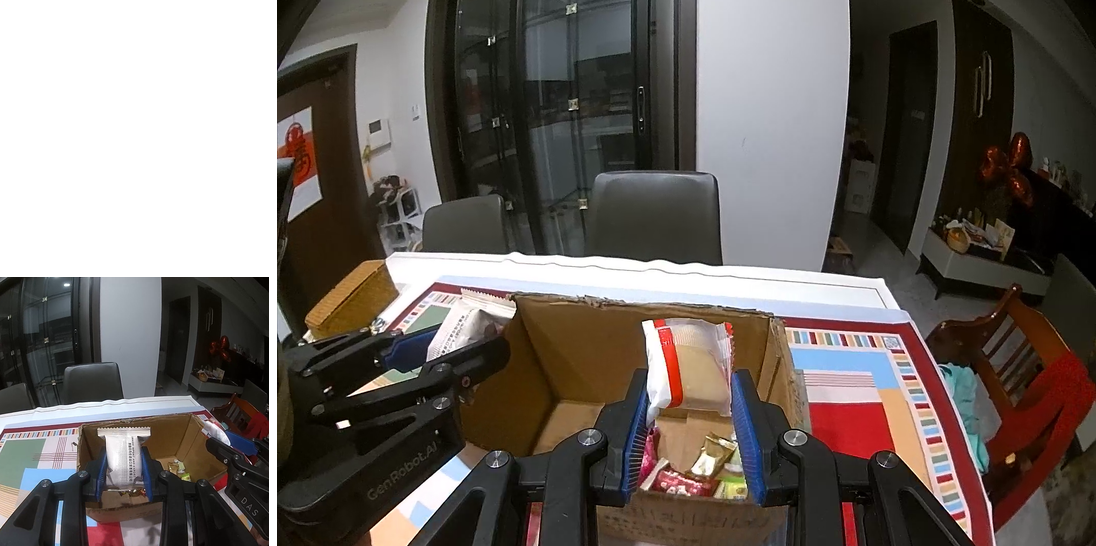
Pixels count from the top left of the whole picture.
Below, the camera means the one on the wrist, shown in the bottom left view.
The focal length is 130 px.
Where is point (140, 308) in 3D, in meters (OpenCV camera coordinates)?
(0.079, -0.975, 0.914)

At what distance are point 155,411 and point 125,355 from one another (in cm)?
86.6

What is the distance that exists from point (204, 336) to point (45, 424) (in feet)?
8.784

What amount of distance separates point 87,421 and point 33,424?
9.72 inches

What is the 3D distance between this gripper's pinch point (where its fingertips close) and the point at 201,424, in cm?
18.3

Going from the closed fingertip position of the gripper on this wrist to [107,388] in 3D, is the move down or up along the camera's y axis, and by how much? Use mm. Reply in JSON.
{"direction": "up", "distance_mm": 190}

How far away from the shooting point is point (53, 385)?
1255mm

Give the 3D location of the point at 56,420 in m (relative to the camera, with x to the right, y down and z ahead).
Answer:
(-0.307, 0.033, 0.437)

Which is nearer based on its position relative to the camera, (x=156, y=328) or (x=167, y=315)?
(x=156, y=328)

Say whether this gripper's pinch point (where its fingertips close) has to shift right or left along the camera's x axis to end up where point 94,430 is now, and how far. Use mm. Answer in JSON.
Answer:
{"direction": "left", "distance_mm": 59}

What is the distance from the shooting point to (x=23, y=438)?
13.14 inches

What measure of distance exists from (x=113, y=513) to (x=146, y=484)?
0.078m

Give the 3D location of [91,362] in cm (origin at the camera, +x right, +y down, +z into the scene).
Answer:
(-44.6, -51.9, 121.1)

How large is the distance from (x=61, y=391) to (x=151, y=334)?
3.911 feet

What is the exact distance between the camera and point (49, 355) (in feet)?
3.429

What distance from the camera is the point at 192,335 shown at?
6.568 feet

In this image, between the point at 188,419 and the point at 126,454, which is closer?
the point at 126,454

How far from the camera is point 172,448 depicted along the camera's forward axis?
309mm

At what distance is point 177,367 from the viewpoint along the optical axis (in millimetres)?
2837

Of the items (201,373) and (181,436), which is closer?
(181,436)

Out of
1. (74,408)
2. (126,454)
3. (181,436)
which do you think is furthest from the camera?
(74,408)

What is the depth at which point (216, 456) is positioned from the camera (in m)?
0.108

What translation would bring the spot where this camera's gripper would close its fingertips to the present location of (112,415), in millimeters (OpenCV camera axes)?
(-73, -25, 354)

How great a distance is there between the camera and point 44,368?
3.646 feet

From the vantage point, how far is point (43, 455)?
295 mm

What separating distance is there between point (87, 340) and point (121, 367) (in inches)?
17.79

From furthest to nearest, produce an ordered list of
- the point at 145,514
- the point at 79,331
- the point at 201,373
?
1. the point at 201,373
2. the point at 79,331
3. the point at 145,514
